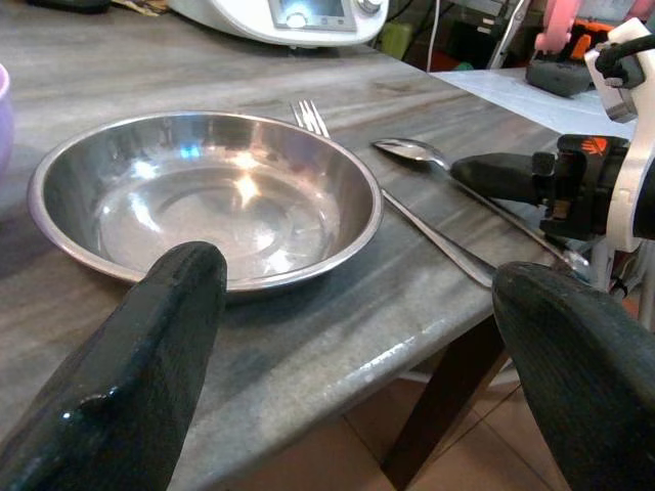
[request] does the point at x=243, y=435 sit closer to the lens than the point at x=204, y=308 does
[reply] Nope.
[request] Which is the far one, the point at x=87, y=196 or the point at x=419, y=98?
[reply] point at x=419, y=98
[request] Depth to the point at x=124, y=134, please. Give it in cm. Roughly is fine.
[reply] 22
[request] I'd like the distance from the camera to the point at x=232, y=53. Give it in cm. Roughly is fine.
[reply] 47
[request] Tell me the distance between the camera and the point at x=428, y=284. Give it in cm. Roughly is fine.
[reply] 22
